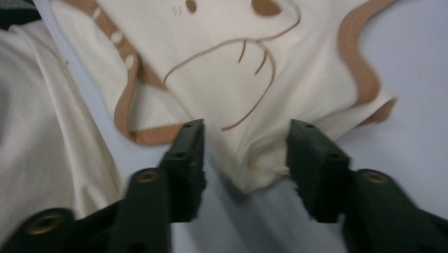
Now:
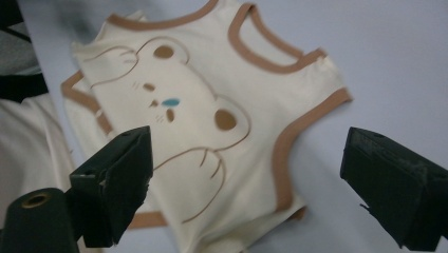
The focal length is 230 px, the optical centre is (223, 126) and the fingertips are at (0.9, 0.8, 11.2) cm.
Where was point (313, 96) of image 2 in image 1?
out of view
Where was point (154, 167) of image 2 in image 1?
[177, 65]
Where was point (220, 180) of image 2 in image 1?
[268, 76]
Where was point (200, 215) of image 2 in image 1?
[245, 120]
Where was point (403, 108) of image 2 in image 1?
out of view
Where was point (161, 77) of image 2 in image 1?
out of view
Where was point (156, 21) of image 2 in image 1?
out of view
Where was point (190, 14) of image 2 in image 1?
out of view
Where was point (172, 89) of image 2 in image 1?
out of view
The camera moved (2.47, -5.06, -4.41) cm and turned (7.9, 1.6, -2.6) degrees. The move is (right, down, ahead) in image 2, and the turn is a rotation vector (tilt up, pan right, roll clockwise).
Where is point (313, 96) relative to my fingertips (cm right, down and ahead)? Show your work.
Match in image 1: out of view, so can't triangulate
Depth ≈ 22.6 cm
Right of the camera = (x − centre x) × depth ÷ focal length = (313 − 223) × 22.6 ÷ 230 = 8.8 cm
Down from the camera = (y − centre y) × depth ÷ focal length = (96 − 126) × 22.6 ÷ 230 = -2.9 cm
Offset = (right, down, depth) − fingertips = (8.8, -2.9, 22.6) − (0.9, 0.8, 11.2) = (7.9, -3.7, 11.4) cm
Between the fingers? no
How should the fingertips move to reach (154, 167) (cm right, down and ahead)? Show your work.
Match in image 1: (177, 65)
Lens distortion: small
With the camera's turn undone = (177, 65) rotated by (-7.9, -1.6, 2.6) degrees = (174, 96)
Disparity in y = 96 − 167 = -71 px
Pixels from centre = 96 − 126 = -30 px
Depth = (focal length × move down − pixels from centre × move ahead) ÷ disparity = (230 × (-5.06) − (-30) × (-4.41)) ÷ (-71) = (-1163.8 − 132.3) ÷ (-71) = -1296.1 ÷ (-71) = 18.3 cm
Right of the camera = (x − centre x) × depth ÷ focal length = (154 − 223) × 18.3 ÷ 230 = -5.5 cm
Down from the camera = (y − centre y) × depth ÷ focal length = (167 − 126) × 18.3 ÷ 230 = 3.3 cm
Offset = (right, down, depth) − fingertips = (-5.5, 3.3, 18.3) − (0.9, 0.8, 11.2) = (-6.4, 2.5, 7.1) cm
Between the fingers? no
